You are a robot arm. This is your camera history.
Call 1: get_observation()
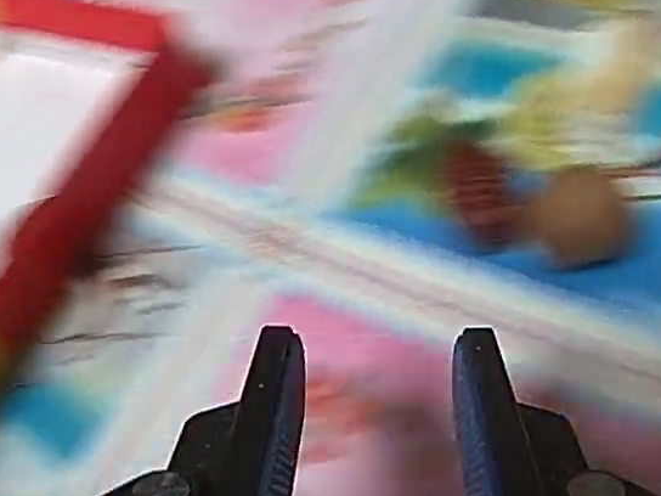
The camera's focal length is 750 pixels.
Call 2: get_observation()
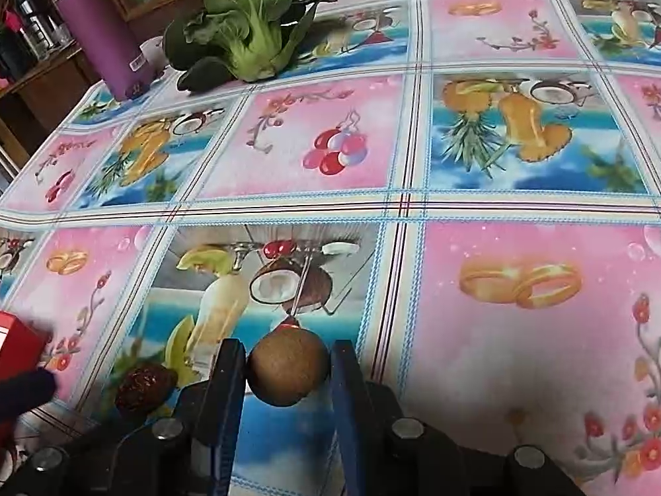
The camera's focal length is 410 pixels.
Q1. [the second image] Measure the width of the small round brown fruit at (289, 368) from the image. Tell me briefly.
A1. Around 2.5 cm across.

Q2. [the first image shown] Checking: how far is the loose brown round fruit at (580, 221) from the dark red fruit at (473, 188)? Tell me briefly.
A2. Around 2.8 cm.

